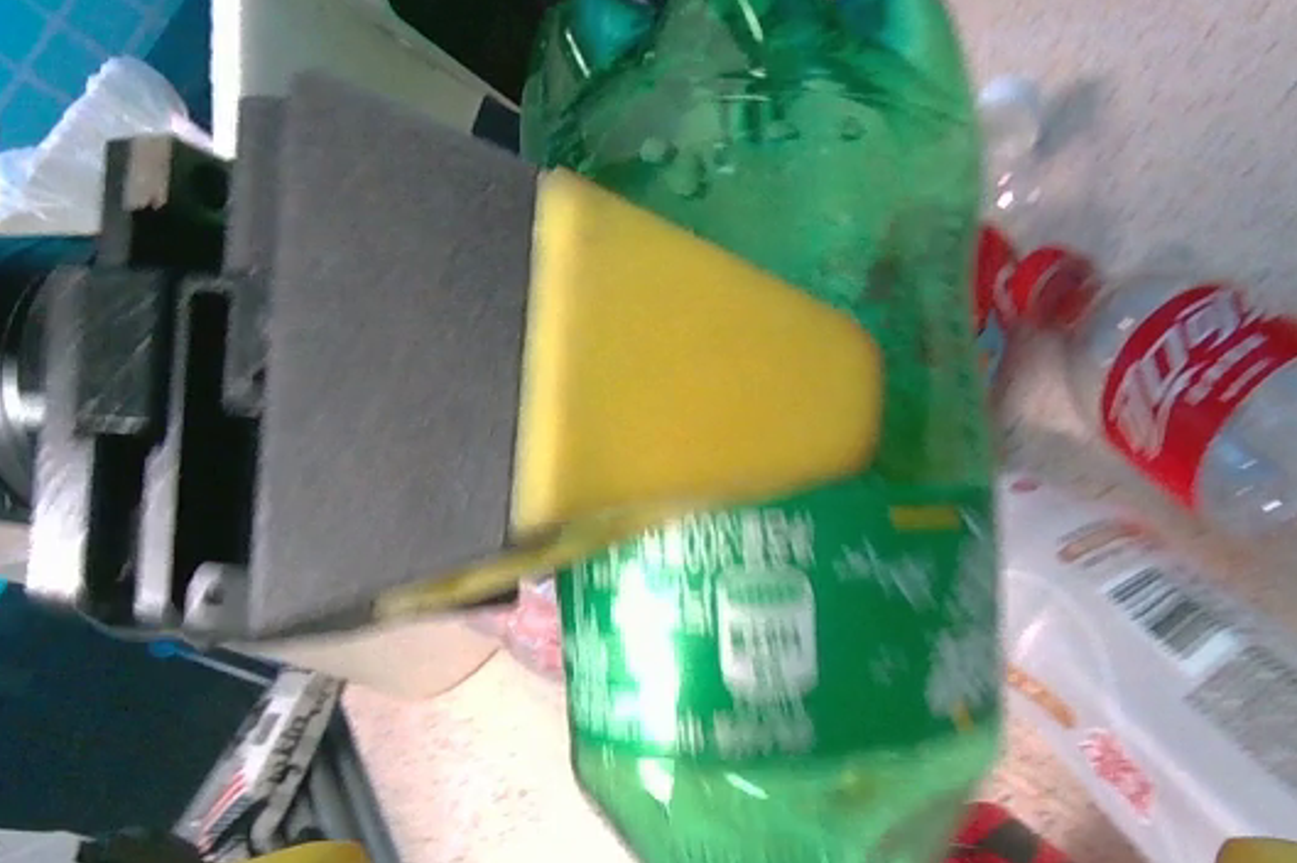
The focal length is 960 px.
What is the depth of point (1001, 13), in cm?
51.9
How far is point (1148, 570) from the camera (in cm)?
25.0
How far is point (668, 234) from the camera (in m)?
0.090
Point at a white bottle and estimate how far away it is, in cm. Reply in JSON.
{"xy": [1205, 731], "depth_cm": 21.6}
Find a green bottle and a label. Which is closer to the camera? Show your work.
Green bottle: at (780, 665), depth ≈ 10.1 cm
Label: at (1205, 346), depth ≈ 26.5 cm
Comparison: 10.1 < 26.5
Closer to the camera: green bottle
